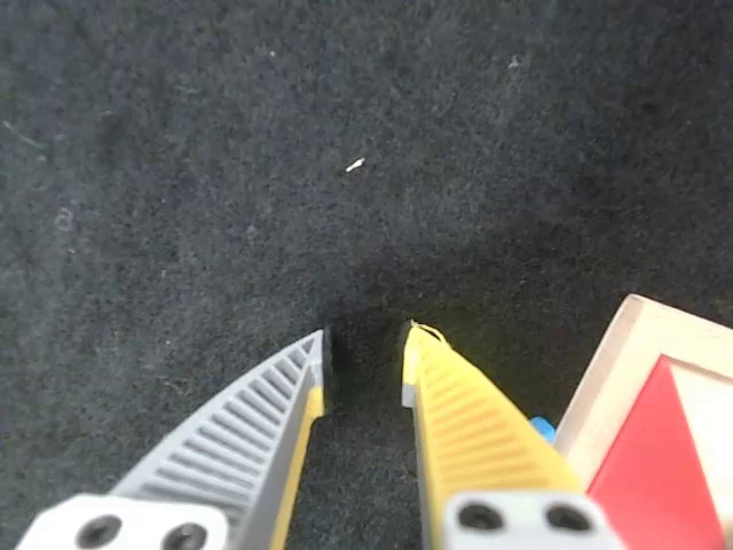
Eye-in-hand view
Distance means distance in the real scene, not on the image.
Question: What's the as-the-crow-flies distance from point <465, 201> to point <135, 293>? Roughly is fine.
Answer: 79 mm.

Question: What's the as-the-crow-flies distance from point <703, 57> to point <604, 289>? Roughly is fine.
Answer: 55 mm.

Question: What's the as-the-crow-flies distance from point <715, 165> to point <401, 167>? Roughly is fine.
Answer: 73 mm.

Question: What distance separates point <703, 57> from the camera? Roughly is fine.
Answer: 114 mm.

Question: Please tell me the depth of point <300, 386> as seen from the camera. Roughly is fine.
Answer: 105 mm.

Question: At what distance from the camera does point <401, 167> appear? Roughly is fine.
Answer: 117 mm.

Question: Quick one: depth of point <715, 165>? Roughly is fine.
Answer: 120 mm.

